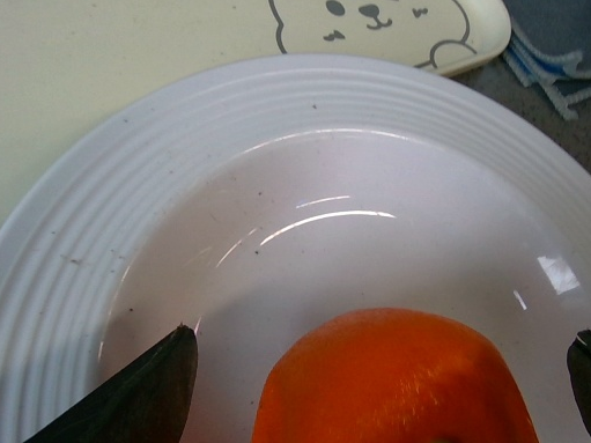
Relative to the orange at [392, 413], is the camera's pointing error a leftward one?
Yes.
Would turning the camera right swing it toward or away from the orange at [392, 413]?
Toward.
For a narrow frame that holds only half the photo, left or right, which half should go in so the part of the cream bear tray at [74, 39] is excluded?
Right.
